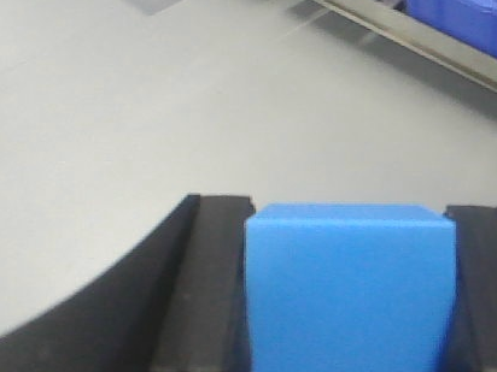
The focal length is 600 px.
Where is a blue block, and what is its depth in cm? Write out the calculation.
Position in the image: (351, 281)
Edge pixels: (249, 316), (448, 320)
Span in the image = √((448 - 249)² + (320 - 316)²) = 199 px
Real span ≈ 3.6 cm
Depth = focal length · real span / span in the image = 600 · 3.6 / 199 = 10.9 cm
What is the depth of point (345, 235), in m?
0.108
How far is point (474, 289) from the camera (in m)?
0.100
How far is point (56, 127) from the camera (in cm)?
142.9
